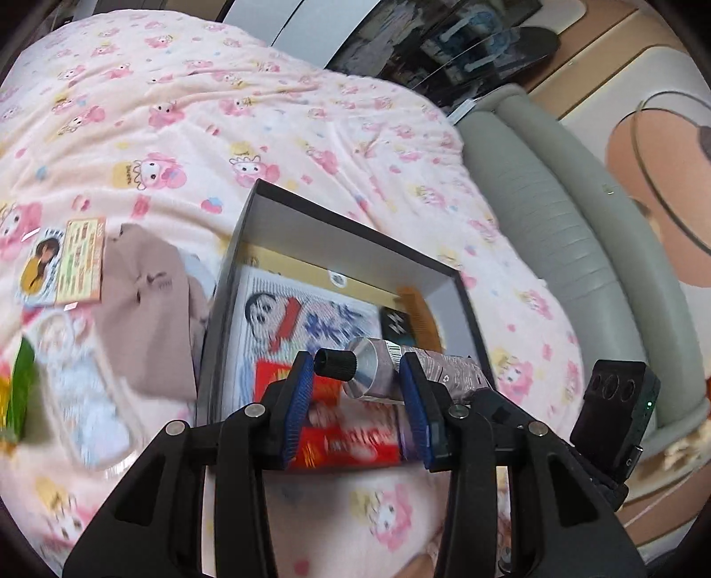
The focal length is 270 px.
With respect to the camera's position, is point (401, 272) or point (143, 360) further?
point (401, 272)

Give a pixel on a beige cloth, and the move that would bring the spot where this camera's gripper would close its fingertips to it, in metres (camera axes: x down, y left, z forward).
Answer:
(147,303), offset (-0.024, 0.167, 0.045)

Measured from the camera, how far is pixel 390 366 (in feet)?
0.412

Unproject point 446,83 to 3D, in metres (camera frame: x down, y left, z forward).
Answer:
(-1.458, -0.655, 1.429)

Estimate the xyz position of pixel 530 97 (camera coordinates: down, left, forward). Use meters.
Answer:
(-0.974, -0.895, 0.895)

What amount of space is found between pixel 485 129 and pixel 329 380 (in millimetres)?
1198

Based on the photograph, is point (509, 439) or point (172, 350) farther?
point (172, 350)

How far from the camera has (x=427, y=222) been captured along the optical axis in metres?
0.520

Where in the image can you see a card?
[67,262]

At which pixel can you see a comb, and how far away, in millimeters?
[418,298], 371 millimeters

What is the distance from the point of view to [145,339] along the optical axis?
0.162m

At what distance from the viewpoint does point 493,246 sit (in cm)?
57.1

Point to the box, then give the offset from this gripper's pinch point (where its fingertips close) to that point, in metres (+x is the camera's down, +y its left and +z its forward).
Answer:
[353, 226], offset (-0.101, -0.001, 0.151)

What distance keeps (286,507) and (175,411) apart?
0.124m

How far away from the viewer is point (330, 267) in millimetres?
330

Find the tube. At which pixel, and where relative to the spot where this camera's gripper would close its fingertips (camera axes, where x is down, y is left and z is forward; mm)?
(378, 369), offset (2, -12, -9)

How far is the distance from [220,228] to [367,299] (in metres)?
0.201

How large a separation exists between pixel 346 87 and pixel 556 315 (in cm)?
95.2

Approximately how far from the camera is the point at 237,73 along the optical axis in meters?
0.451

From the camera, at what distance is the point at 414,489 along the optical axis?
25.7cm

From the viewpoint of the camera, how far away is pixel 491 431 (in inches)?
2.53

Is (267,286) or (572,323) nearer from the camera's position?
(267,286)

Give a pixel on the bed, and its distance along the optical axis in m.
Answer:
[178, 111], 0.310 m
